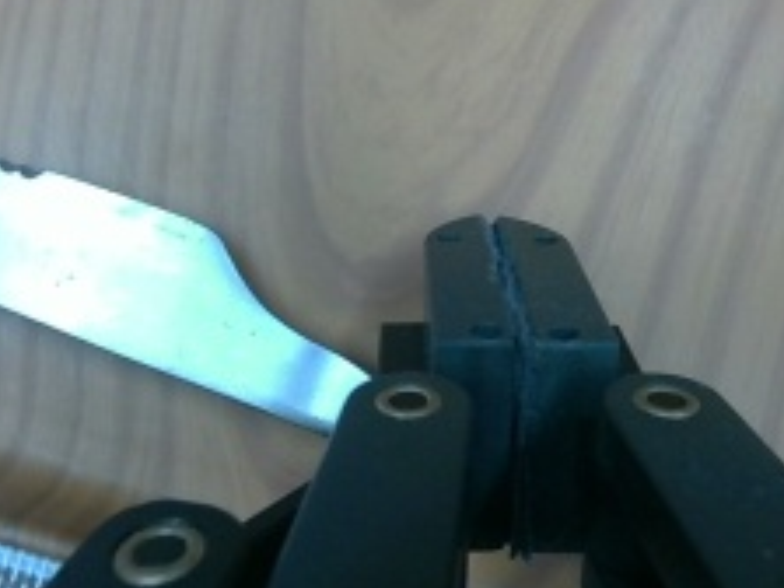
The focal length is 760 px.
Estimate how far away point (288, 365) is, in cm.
11.1
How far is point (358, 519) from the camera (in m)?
0.060
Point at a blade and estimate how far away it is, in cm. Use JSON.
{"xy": [75, 253], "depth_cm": 11.1}
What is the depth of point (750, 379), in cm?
11.5
